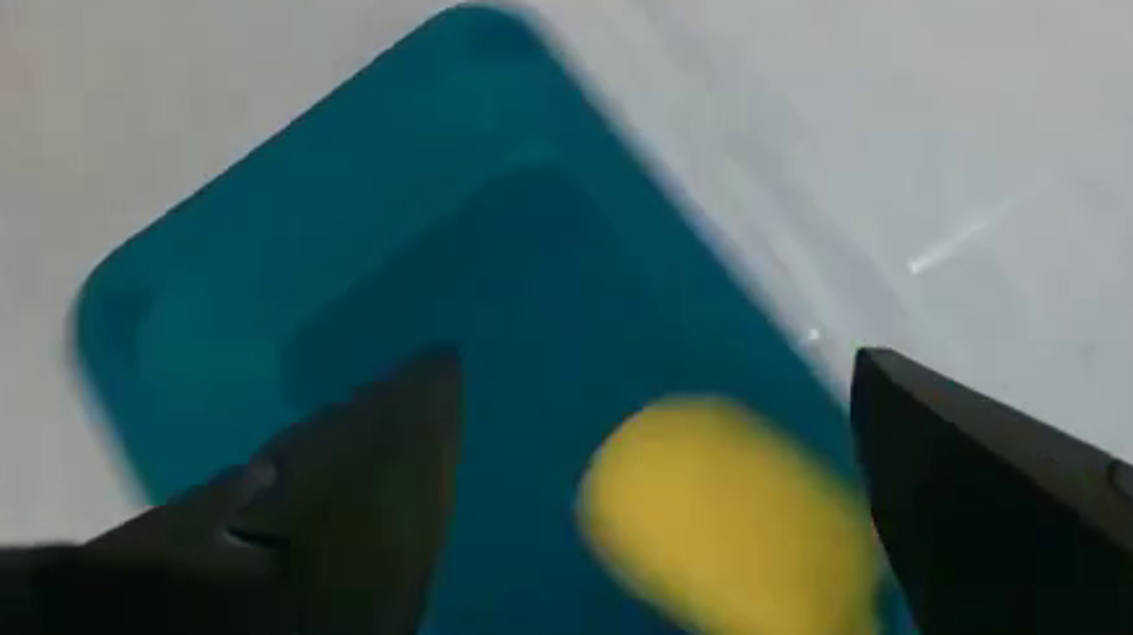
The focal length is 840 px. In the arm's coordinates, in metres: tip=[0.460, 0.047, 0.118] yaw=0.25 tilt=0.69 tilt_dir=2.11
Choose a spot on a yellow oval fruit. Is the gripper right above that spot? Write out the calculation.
Yellow oval fruit: at (727, 532)
Spot straight below the gripper: (716, 417)
Offset right in the picture ≈ 0.001 m
Offset up in the picture ≈ -0.023 m
Picture right, in the arm's axes = (cos(yaw), sin(yaw)) = (cos(0.25), sin(0.25)) = (0.969, 0.247)
Picture up, in the arm's axes = (-sin(yaw), cos(yaw)) = (-0.247, 0.969)
Move = offset right × picture right + offset up × picture up = 0.001 × (0.969, 0.247) + (-0.023) × (-0.247, 0.969) = (0.007, -0.022) m
New position = tip + move = (0.460, 0.047) + (0.007, -0.022) = (0.467, 0.025) m
Length of the move = √(0.007² + (-0.022)²) = 0.023 m
Lined up (within 0.02 m)? 0.023 ≥ 0.02, so no
